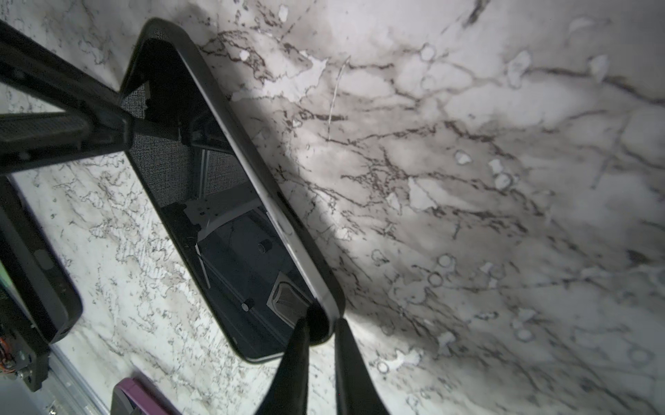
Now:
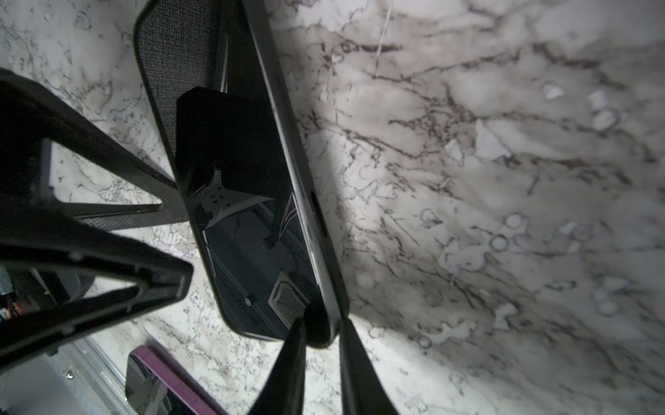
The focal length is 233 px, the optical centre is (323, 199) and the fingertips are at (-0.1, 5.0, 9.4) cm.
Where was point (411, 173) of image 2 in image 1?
[361, 219]
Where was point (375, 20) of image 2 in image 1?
[325, 95]
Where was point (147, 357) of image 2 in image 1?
[131, 389]
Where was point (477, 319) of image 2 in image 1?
[424, 346]
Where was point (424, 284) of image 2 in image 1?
[379, 315]
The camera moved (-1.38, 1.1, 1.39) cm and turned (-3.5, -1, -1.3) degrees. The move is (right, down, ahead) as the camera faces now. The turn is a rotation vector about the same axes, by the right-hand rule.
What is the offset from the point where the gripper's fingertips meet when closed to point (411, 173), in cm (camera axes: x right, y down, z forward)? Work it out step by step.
Match in image 1: (361, 219)
Lens distortion: small
Without the rotation = (361, 219) rotated by (3.5, 1, 1.3) degrees = (365, 206)
Parallax in x = 365 − 411 = -46 px
Pixels from centre = 365 − 323 = 42 px
Depth = (focal length × move right − pixels from centre × move ahead) / parallax = (233 × (-1.38) − 42 × 1.39) / (-46) = (-321.54 − 58.38) / (-46) = -379.92 / (-46) = 8.3 cm
Right of the camera = (x − centre x) × depth / focal length = (411 − 323) × 8.3 / 233 = 3.1 cm
Down from the camera = (y − centre y) × depth / focal length = (173 − 199) × 8.3 / 233 = -0.9 cm
Offset = (right, down, depth) − fingertips = (3.1, -0.9, 8.3) − (-0.1, 5.0, 9.4) = (3.2, -5.9, -1.1) cm
Is that point where the fingertips would close? no
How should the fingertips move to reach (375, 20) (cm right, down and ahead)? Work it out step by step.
Match in image 1: (325, 95)
Lens distortion: small
Without the rotation = (325, 95) rotated by (3.5, 1, 1.3) degrees = (332, 78)
Parallax in y = 78 − 20 = 58 px
Pixels from centre = 78 − 199 = -121 px
Depth = (focal length × move down − pixels from centre × move ahead) / parallax = (233 × 1.1 − (-121) × 1.39) / 58 = (256.3 − (-168.19)) / 58 = 424.49 / 58 = 7.3 cm
Right of the camera ≈ 1.7 cm
Down from the camera ≈ -5.3 cm
Offset = (right, down, depth) − fingertips = (1.7, -5.3, 7.3) − (-0.1, 5.0, 9.4) = (1.8, -10.3, -2.1) cm
Is that point where the fingertips would close? no
